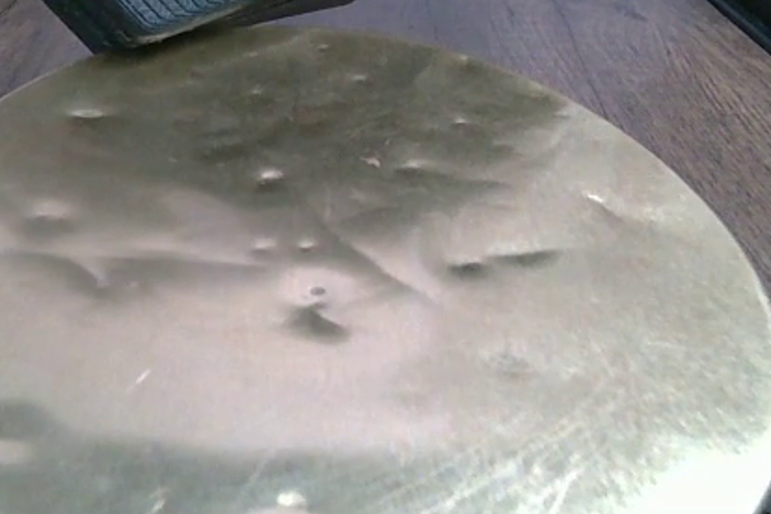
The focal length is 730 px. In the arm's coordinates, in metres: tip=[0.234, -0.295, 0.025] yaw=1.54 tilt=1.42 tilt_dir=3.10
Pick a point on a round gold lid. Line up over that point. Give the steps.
Round gold lid: at (259, 319)
Spot straight below the gripper: (302, 438)
Offset right in the image ≈ -0.007 m
Offset up in the image ≈ -0.021 m (measured in the arm's xy plane; from this camera angle, the point appears above the landing spot)
Image right, in the arm's axes = (cos(yaw), sin(yaw)) = (cos(1.54), sin(1.54)) = (0.031, 1.000)
Image up, in the arm's axes = (-sin(yaw), cos(yaw)) = (-1.000, 0.031)
Move = offset right × image right + offset up × image up = -0.007 × (0.031, 1.000) + (-0.021) × (-1.000, 0.031) = (0.021, -0.008) m
Goal = tip + move = (0.234, -0.295) + (0.021, -0.008) = (0.255, -0.303) m
Distance to move = √(0.021² + (-0.008)²) = 0.022 m
Lined up before the move (within 0.02 m)? 0.022 ≥ 0.02, so no
